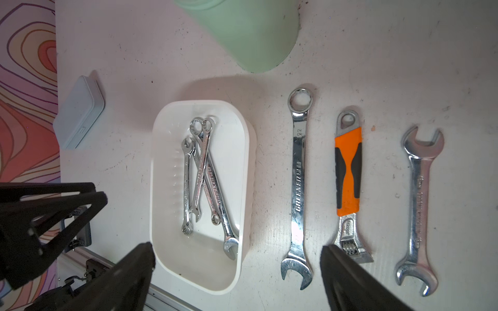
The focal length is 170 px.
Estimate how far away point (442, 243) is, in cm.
19.0
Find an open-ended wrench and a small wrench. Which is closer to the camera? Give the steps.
Open-ended wrench: pixel (294, 262), depth ≈ 24.9 cm
Small wrench: pixel (187, 146), depth ≈ 32.6 cm
Depths: 24.9 < 32.6
Closer: open-ended wrench
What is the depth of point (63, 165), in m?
0.53
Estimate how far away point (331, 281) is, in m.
0.09
